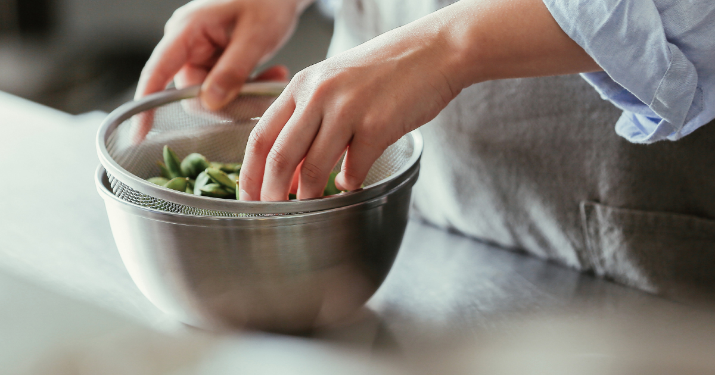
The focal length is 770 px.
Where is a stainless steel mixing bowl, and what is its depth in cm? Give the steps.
Pixel: (244, 236)
Edge pixels: (96, 178), (387, 267)
Span in pixels = √((387 − 96)² + (267 − 178)²) = 304 px
True span ≈ 18.1 cm
Distance from the camera = focal length × true span / span in pixels = 770 × 18.1 / 304 = 45.8 cm
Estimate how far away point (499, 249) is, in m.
0.65
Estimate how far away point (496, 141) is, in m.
0.61
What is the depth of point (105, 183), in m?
0.50
